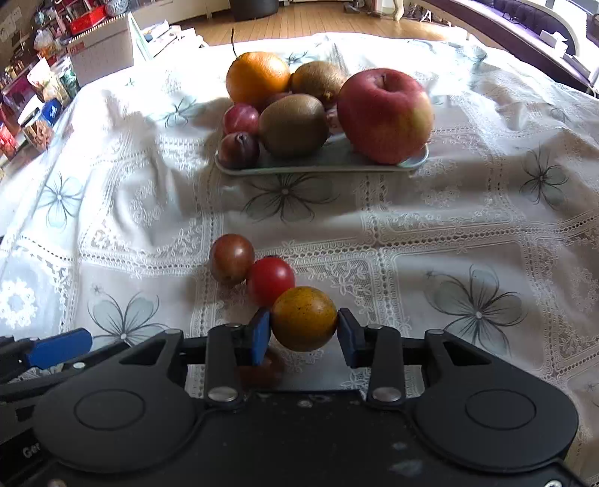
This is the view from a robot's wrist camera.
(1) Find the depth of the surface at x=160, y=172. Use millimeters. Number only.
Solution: 232
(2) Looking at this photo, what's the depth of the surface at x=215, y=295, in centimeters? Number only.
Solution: 20.1
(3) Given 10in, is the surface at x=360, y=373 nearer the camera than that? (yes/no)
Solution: Yes.
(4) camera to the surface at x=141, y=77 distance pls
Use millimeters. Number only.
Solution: 336
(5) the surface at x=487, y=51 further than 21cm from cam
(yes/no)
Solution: Yes.
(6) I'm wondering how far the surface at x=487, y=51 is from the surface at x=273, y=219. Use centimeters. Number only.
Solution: 61.2
